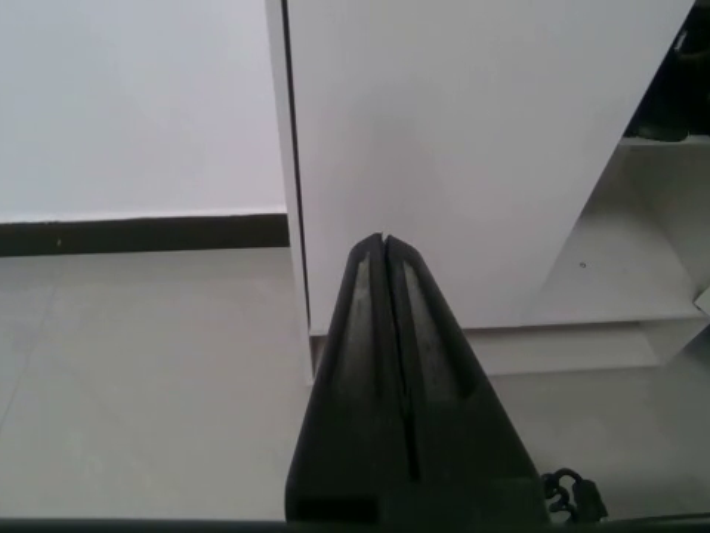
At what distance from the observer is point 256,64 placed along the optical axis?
620mm

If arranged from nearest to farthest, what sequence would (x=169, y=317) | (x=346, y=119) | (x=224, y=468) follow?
1. (x=346, y=119)
2. (x=224, y=468)
3. (x=169, y=317)

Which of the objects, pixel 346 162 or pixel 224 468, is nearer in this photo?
pixel 346 162

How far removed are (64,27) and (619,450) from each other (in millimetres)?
920

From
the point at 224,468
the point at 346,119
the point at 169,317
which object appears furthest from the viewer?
the point at 169,317

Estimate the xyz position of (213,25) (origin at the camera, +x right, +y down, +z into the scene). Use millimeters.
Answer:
(-173, -293, 583)

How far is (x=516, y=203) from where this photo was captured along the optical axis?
45.0cm

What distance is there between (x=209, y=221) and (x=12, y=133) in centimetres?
29.6

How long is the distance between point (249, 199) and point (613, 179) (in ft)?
1.920

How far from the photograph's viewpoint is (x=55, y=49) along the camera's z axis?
23.08 inches

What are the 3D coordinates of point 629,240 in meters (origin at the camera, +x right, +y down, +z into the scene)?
(0.399, -0.038, 0.708)

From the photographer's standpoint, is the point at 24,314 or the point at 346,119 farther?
the point at 24,314

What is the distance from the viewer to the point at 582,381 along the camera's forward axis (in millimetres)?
752

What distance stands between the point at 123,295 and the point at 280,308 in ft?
0.857

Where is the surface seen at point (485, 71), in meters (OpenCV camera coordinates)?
(0.094, -0.141, 0.351)

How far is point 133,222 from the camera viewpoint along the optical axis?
78.2 cm

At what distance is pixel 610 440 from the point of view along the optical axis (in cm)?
69.5

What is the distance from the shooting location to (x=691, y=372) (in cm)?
76.8

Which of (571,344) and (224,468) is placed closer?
(224,468)

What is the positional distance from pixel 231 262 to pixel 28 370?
343 mm

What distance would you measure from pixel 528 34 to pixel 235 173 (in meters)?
0.510

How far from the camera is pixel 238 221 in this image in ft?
2.631

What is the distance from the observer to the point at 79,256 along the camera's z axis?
82.2 cm
